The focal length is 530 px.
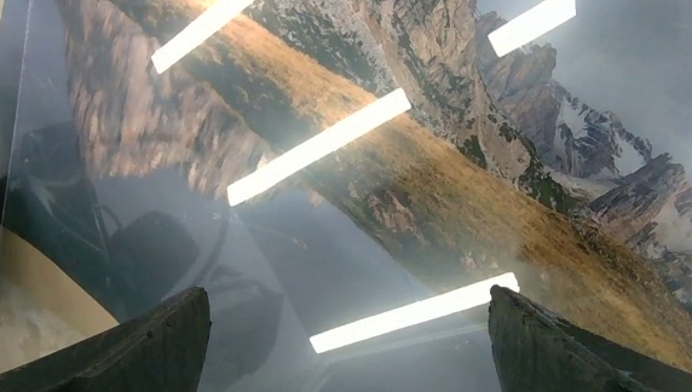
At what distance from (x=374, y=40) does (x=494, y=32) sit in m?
0.036

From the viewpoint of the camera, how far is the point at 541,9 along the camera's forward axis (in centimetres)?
14.0

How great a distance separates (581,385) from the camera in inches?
3.35

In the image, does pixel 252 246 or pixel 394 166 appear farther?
pixel 252 246

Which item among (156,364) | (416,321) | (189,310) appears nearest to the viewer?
(156,364)

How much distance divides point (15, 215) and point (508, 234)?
256mm

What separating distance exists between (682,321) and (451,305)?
0.224 feet

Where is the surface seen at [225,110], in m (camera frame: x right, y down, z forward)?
(-0.044, -0.031, 0.195)

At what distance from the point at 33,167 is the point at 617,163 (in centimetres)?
25.6

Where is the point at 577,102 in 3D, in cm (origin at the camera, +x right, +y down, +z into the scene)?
(6.3, -2.6, 14.3)

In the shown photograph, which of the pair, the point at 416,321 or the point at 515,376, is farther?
the point at 416,321

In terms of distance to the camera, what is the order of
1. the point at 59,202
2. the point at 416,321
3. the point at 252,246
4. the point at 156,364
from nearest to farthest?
the point at 156,364 < the point at 416,321 < the point at 252,246 < the point at 59,202

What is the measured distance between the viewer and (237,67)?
0.187 meters

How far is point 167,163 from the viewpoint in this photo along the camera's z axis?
0.709 feet

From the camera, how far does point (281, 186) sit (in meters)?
0.194

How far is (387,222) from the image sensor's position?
0.179 m

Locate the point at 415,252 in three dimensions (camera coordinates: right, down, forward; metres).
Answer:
(0.024, 0.019, 0.178)

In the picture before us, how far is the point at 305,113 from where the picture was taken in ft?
0.592

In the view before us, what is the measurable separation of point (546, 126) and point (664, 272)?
5.3cm

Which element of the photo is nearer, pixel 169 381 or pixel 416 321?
pixel 169 381

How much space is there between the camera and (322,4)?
16.6 cm

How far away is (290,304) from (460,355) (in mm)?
69

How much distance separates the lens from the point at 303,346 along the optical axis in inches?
8.43
